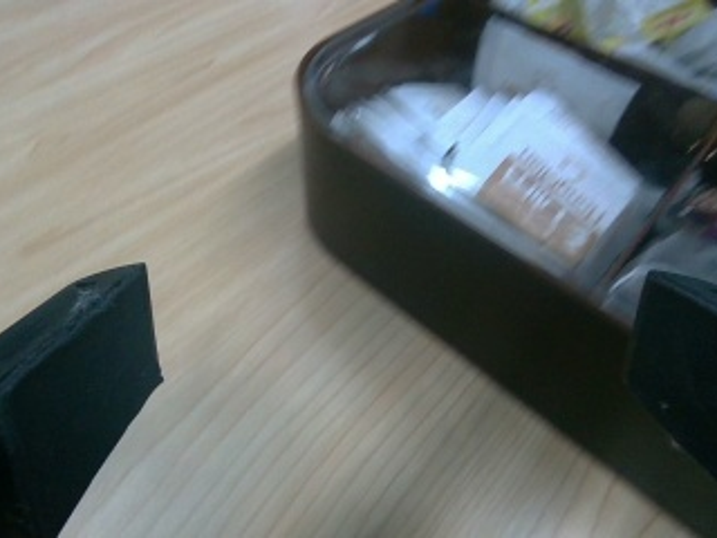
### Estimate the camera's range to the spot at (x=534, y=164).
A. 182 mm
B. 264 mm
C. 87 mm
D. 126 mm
A

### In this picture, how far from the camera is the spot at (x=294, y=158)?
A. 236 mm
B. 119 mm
A

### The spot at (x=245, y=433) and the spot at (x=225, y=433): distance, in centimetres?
0.7 cm

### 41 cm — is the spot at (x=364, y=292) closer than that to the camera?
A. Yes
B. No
A

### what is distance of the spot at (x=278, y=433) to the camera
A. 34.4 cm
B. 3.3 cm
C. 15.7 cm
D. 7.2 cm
C

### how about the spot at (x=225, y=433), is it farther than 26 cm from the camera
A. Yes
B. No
B

